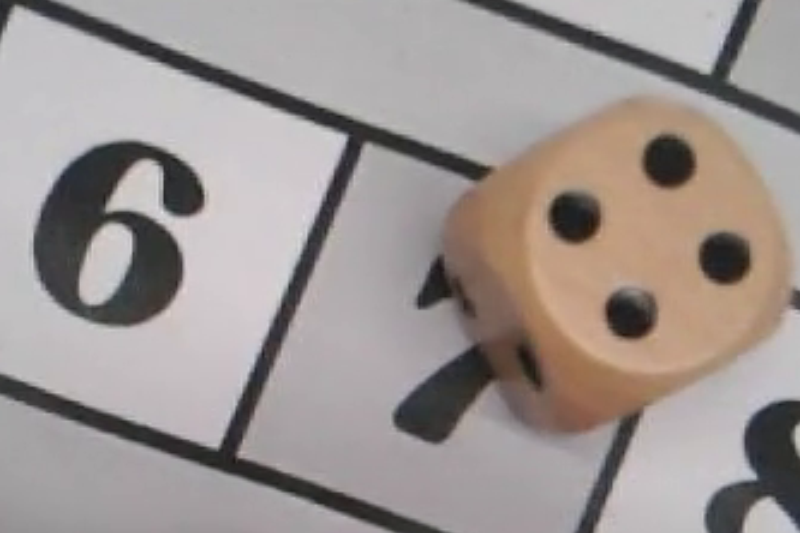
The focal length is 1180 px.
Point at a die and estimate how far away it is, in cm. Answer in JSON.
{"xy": [616, 260], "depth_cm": 12.3}
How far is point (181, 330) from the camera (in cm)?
14.8
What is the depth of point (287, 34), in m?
0.150
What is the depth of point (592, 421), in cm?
13.3
